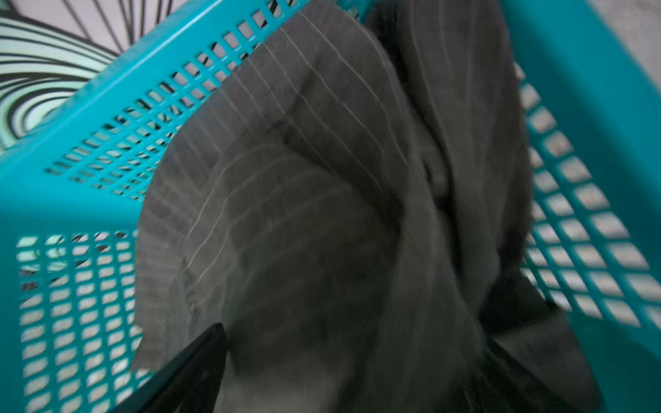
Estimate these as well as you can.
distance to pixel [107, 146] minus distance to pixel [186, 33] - 3.9 centimeters
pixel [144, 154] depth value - 18.4 centimeters
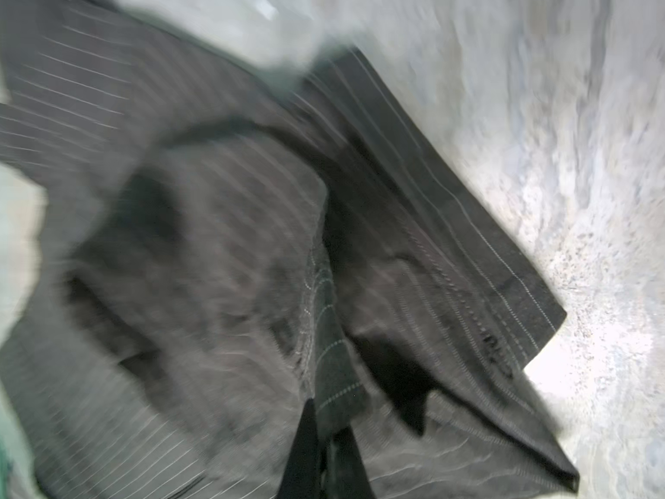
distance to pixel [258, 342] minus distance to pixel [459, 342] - 5.0 centimeters
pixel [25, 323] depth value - 35.5 centimeters
